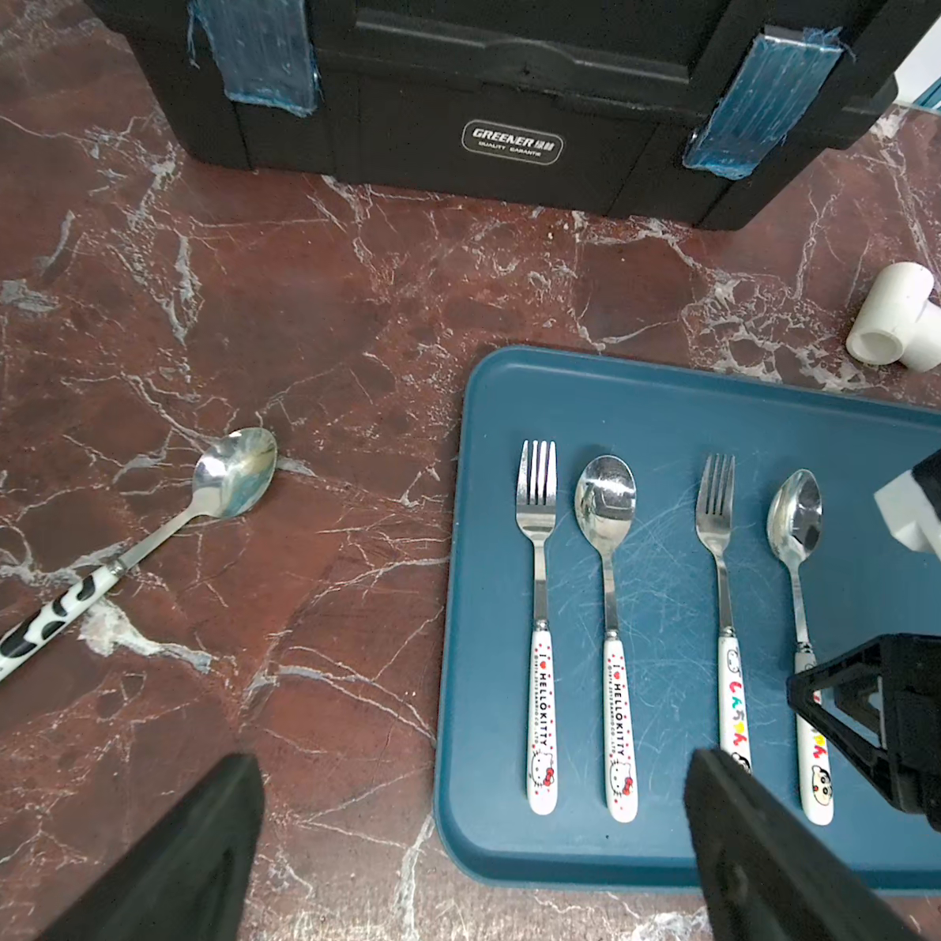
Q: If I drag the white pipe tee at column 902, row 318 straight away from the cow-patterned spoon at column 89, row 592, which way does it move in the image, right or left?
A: Right
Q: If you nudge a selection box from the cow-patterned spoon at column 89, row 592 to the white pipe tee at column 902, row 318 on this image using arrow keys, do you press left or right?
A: Right
